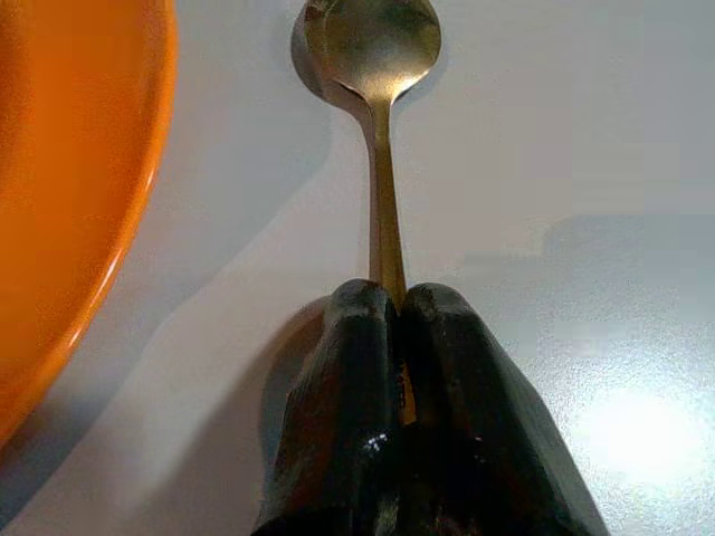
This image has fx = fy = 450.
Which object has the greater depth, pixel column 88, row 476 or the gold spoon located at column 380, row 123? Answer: The gold spoon located at column 380, row 123
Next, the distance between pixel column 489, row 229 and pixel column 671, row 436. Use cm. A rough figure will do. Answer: 6 cm
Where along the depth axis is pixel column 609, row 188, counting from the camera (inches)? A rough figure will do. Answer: 5 in
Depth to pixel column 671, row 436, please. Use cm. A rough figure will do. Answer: 10 cm
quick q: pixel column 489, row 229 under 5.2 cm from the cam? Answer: Nope
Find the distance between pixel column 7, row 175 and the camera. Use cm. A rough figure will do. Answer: 10 cm
